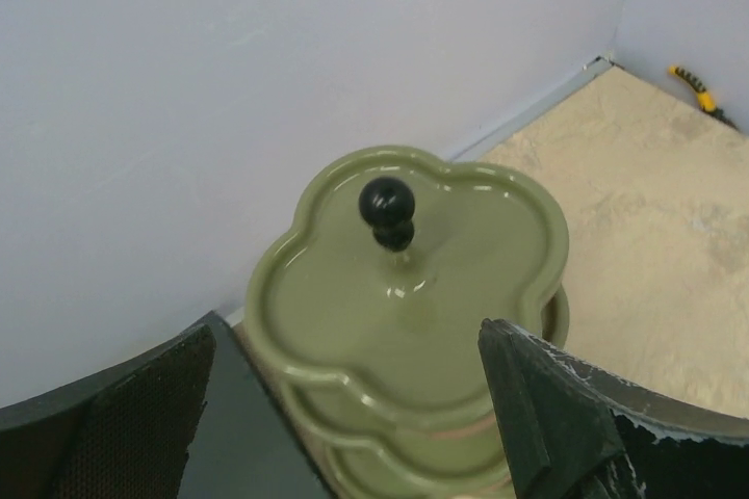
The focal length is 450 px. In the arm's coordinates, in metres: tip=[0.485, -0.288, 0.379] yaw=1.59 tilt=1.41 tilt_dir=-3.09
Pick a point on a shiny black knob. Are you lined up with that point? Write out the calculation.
Shiny black knob: pixel (385, 197)
Where the gripper would land, going straight down: (402, 410)
Error right in the image ≈ 0.005 m (measured in the arm's xy plane; from this camera angle, the point appears left of the landing spot)
Error up in the image ≈ 0.085 m
Image right, in the arm's axes = (cos(yaw), sin(yaw)) = (cos(1.59), sin(1.59)) = (-0.019, 1.000)
Image up, in the arm's axes = (-sin(yaw), cos(yaw)) = (-1.000, -0.019)
Move = error right * image right + error up * image up = 0.005 * (-0.019, 1.000) + 0.085 * (-1.000, -0.019) = (-0.085, 0.003) m
Target = tip + move = (0.485, -0.288) + (-0.085, 0.003) = (0.400, -0.285) m
Length of the move = sqrt((-0.085)^2 + 0.003^2) = 0.085 m
Lined up (within 0.02 m)? 0.085 >= 0.02, so no
